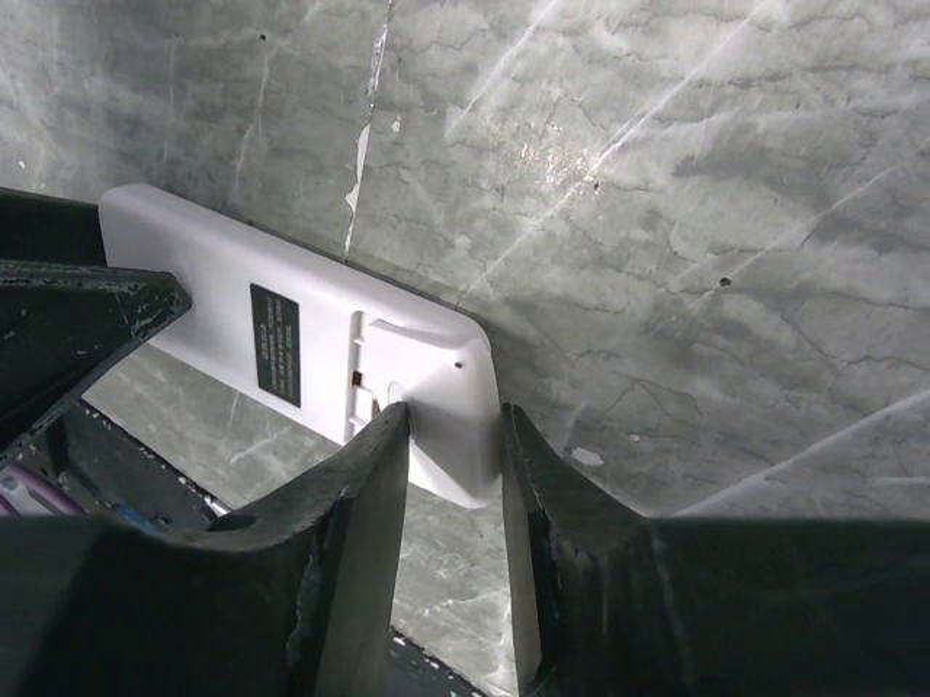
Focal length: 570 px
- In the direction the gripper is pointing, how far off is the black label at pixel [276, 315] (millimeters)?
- approximately 25 mm
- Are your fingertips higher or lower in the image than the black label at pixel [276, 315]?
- lower
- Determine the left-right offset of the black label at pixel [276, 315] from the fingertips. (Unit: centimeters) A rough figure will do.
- 5 cm to the left
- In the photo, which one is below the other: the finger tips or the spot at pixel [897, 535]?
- the spot at pixel [897, 535]
